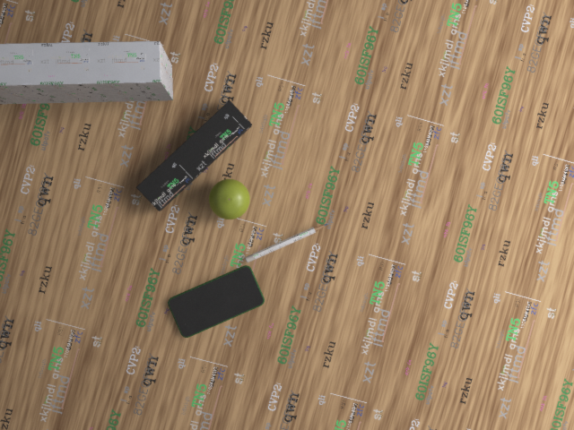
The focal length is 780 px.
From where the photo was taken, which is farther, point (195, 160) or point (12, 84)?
point (195, 160)

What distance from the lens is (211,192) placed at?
1.188 m

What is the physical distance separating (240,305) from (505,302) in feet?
1.393

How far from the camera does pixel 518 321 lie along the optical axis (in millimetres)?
1263

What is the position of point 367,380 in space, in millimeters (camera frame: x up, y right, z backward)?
(-264, 128, -1250)

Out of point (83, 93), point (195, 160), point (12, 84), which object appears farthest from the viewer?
point (195, 160)

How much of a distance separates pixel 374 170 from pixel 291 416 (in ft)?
1.348

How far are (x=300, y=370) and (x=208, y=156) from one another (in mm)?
368

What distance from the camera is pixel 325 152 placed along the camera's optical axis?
1237 millimetres

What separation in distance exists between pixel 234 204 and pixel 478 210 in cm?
39.3

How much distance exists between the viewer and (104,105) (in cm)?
121.3

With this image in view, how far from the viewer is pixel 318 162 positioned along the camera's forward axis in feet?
4.057

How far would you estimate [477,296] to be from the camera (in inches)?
49.52

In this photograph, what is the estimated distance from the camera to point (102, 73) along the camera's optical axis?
1020mm

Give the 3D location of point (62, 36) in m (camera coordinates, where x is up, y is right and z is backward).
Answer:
(0.275, -0.346, -1.207)

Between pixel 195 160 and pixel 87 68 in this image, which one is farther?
pixel 195 160

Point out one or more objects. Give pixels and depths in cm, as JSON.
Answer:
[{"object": "box", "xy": [194, 156], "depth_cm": 118.7}, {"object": "phone", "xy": [216, 301], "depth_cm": 122.3}, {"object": "pencil", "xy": [283, 243], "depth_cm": 122.7}]

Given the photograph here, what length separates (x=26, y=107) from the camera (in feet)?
3.957
